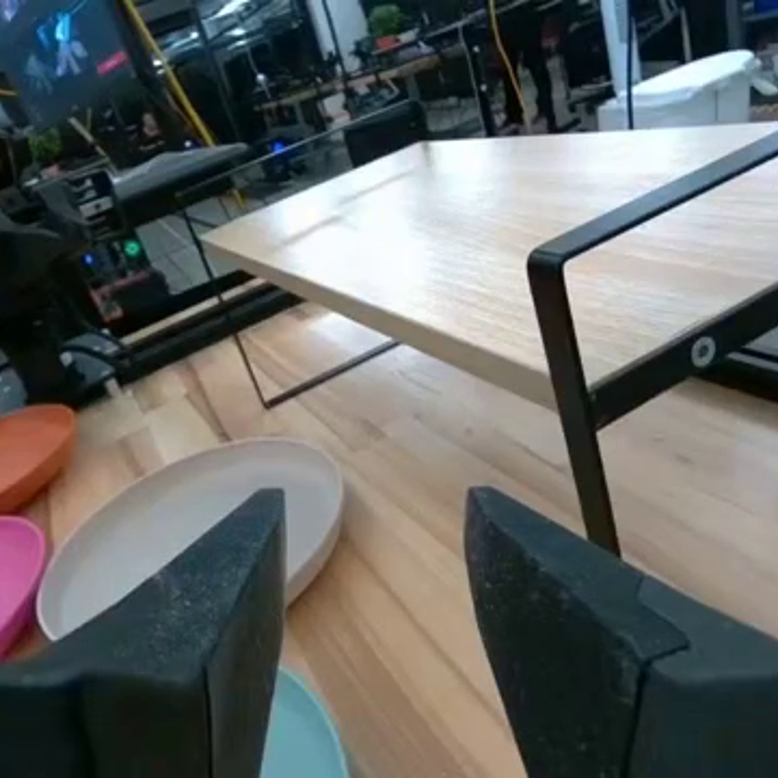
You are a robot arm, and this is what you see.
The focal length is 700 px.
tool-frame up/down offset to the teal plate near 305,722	down by 166 mm
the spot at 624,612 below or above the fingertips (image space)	below
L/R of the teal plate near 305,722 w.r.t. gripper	left
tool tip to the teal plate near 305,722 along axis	120 mm
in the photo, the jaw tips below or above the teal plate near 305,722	above
